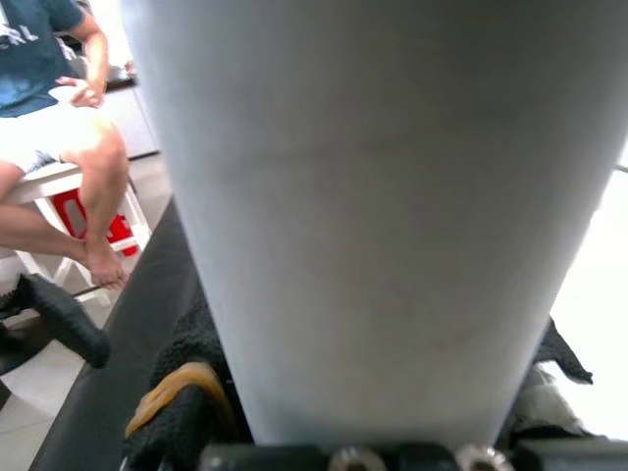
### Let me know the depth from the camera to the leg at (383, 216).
5.1 cm

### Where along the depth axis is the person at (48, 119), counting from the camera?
98.9 cm

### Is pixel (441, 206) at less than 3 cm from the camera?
No

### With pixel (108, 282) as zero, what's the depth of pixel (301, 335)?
-109.5 cm

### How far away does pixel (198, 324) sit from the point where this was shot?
7.4 cm

